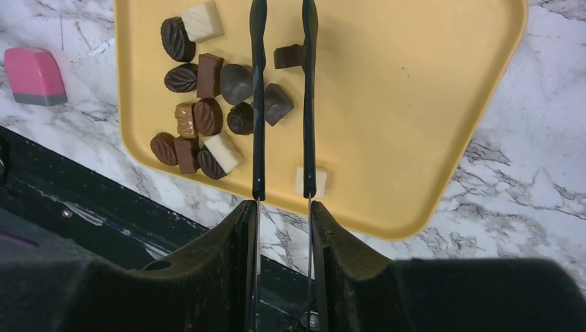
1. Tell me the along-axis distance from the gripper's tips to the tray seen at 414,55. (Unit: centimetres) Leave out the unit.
12.8
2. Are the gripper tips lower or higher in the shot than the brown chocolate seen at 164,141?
lower
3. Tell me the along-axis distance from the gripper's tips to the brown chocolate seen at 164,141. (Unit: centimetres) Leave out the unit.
12.4
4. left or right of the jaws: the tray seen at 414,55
right
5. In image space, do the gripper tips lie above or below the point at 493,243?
above
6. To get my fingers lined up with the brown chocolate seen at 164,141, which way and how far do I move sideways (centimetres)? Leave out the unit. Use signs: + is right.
-12.0
